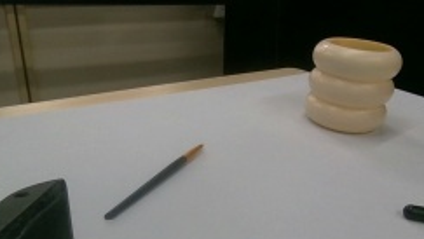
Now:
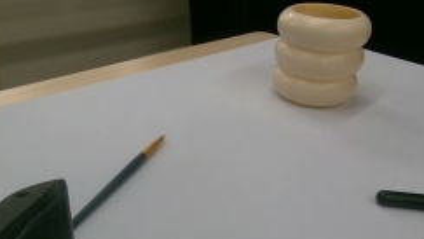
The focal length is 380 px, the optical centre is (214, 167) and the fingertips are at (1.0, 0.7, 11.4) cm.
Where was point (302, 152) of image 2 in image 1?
[331, 169]
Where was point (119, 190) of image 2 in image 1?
[157, 189]
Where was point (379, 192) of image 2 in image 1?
[406, 207]
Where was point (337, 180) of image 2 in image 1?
[364, 195]
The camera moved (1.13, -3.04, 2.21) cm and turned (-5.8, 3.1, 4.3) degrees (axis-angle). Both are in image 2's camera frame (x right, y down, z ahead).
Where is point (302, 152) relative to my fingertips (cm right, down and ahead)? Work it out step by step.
Same point in image 1: (331, 169)
Lens distortion: small
Without the rotation = (331, 169) rotated by (5.8, -3.1, -4.3) degrees = (308, 123)
Shift in y = 123 − 152 = -29 px
Pixels from centre = 123 − 167 = -44 px
Depth = (focal length × move down − pixels from centre × move ahead) ÷ shift = (380 × (-3.04) − (-44) × 2.21) ÷ (-29) = (-1155.2 − (-97.24)) ÷ (-29) = -1057.96 ÷ (-29) = 36.5 cm
Right of the camera = (x − centre x) × depth ÷ focal length = (302 − 214) × 36.5 ÷ 380 = 8.5 cm
Down from the camera = (y − centre y) × depth ÷ focal length = (152 − 167) × 36.5 ÷ 380 = -1.4 cm
Offset = (right, down, depth) − fingertips = (8.5, -1.4, 36.5) − (1.0, 0.7, 11.4) = (7.5, -2.1, 25.1) cm
If I closed now, would that point be between the fingertips? no
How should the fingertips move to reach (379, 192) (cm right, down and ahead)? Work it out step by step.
Same point in image 1: (406, 207)
Lens distortion: small
Without the rotation = (406, 207) rotated by (5.8, -3.1, -4.3) degrees = (381, 155)
Shift in y = 155 − 192 = -37 px
Pixels from centre = 155 − 167 = -12 px
Depth = (focal length × move down − pixels from centre × move ahead) ÷ shift = (380 × (-3.04) − (-12) × 2.21) ÷ (-37) = (-1155.2 − (-26.52)) ÷ (-37) = -1128.68 ÷ (-37) = 30.5 cm
Right of the camera = (x − centre x) × depth ÷ focal length = (379 − 214) × 30.5 ÷ 380 = 13.2 cm
Down from the camera = (y − centre y) × depth ÷ focal length = (192 − 167) × 30.5 ÷ 380 = 2.0 cm
Offset = (right, down, depth) − fingertips = (13.2, 2.0, 30.5) − (1.0, 0.7, 11.4) = (12.2, 1.3, 19.1) cm
If I closed now, would that point be between the fingertips? no
